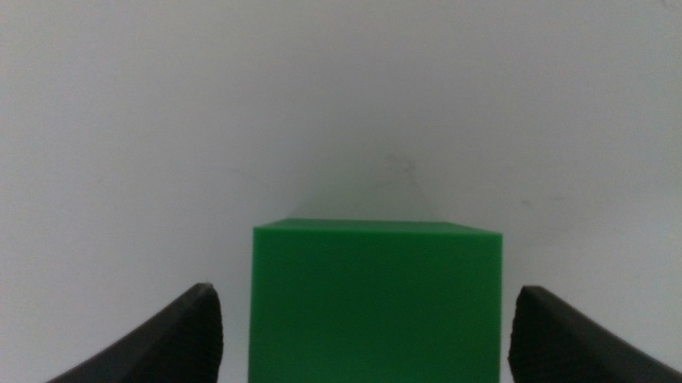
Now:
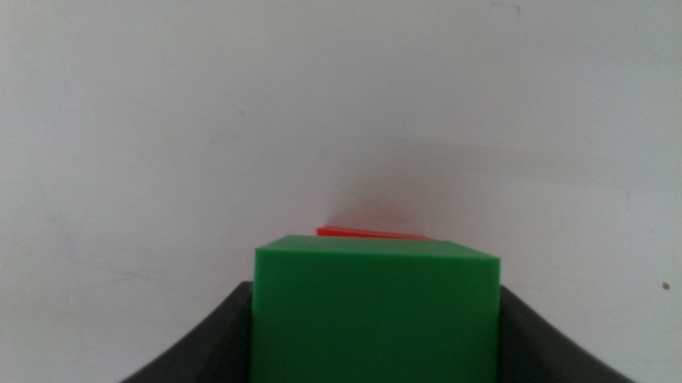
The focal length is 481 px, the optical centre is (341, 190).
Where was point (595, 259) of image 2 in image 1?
out of view
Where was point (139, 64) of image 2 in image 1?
out of view
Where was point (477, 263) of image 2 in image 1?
on the gripper
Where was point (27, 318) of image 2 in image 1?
out of view
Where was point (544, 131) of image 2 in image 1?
out of view
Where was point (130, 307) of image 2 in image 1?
out of view
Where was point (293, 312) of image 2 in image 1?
moved
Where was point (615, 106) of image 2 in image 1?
out of view
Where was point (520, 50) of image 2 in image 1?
out of view
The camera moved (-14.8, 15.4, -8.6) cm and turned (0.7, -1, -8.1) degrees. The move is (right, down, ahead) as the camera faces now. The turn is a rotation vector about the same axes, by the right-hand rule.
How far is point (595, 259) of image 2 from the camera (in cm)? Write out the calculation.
Same point in image 1: out of view, so can't triangulate
Depth by eye ≈ 23.0 cm
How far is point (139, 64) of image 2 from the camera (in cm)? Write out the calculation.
Same point in image 1: out of view, so can't triangulate
Depth by eye ≈ 23.3 cm
